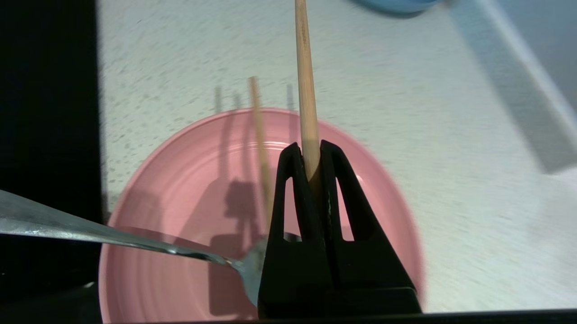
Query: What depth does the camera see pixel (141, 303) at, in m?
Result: Pixel (141, 303) sits about 0.162 m away.
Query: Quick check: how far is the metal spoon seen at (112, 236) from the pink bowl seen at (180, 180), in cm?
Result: Straight line: 5.7 cm.
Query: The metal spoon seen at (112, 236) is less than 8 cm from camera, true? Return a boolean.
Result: false
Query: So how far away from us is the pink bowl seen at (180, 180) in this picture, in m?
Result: Maybe 0.199 m.
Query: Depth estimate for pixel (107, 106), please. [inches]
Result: 8.6 in.
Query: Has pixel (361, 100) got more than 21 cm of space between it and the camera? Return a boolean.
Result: true
